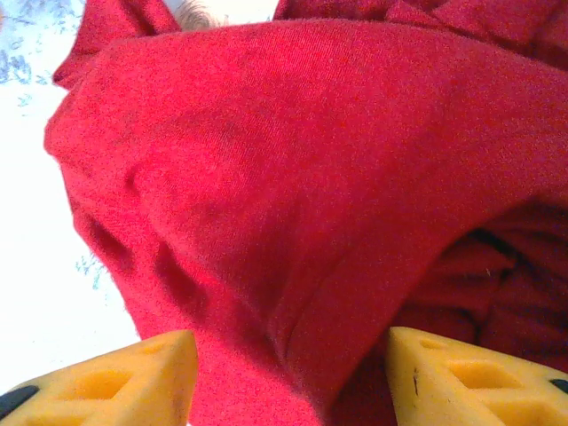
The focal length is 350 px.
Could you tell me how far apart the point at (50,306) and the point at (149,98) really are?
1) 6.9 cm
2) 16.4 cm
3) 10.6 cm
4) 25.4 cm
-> 2
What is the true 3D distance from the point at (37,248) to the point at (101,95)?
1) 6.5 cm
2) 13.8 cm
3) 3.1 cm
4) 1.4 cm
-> 2
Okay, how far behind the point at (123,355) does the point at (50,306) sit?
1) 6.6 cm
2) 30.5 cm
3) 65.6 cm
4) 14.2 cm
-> 4
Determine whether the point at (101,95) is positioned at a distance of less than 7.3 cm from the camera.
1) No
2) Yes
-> 1
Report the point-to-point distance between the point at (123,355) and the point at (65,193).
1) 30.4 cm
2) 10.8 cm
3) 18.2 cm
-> 3
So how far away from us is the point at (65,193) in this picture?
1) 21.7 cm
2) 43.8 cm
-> 1
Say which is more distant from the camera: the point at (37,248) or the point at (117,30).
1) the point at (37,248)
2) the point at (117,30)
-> 1
